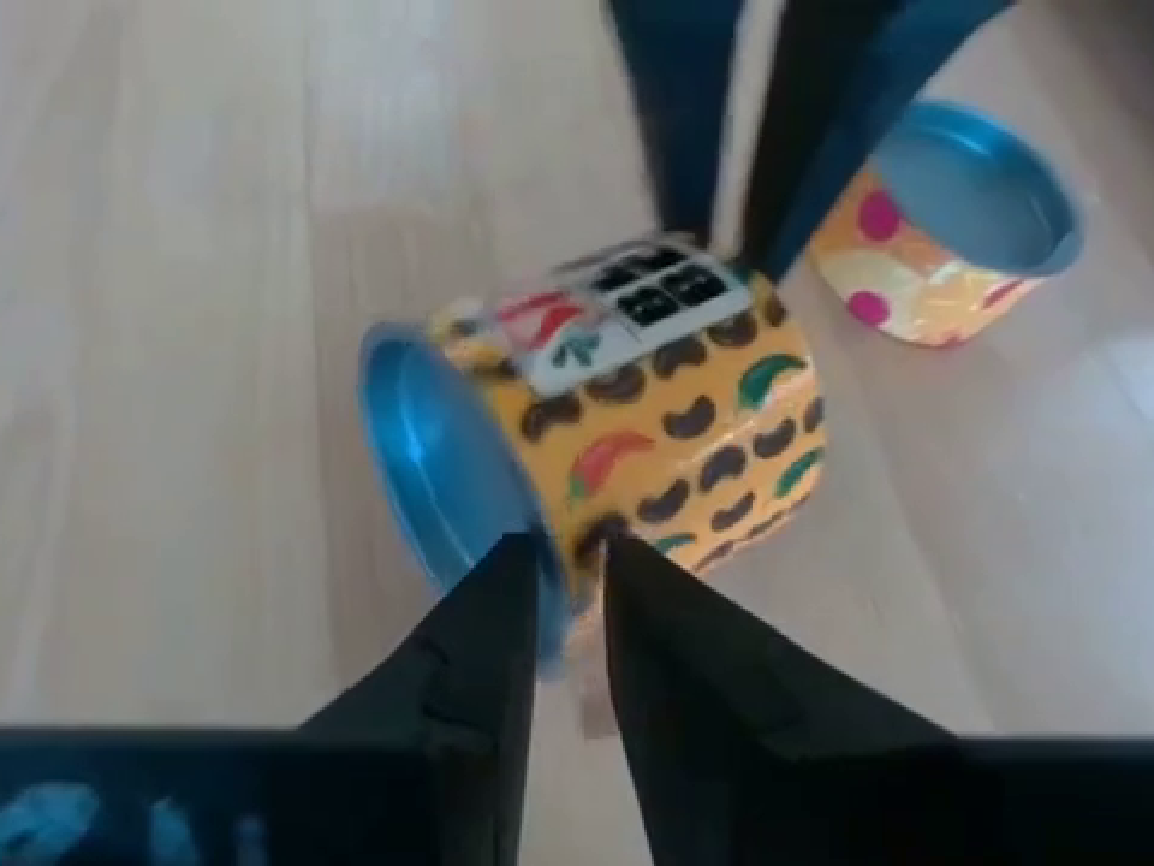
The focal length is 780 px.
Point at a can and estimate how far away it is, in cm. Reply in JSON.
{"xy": [948, 232], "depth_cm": 20.3}
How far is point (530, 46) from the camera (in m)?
0.247
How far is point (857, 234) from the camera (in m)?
0.207
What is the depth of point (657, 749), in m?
0.084
